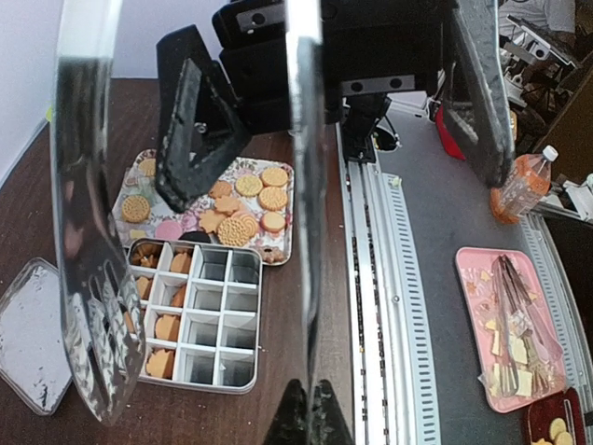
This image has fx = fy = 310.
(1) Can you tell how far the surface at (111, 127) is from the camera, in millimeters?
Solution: About 588 mm.
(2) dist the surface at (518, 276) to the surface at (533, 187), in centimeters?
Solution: About 18.2 cm.
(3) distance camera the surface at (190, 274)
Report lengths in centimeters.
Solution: About 37.5 cm.
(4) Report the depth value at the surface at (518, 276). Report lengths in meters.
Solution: About 0.502 m.
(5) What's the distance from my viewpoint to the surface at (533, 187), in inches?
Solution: About 19.9 in.
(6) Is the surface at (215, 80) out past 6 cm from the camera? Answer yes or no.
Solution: Yes.
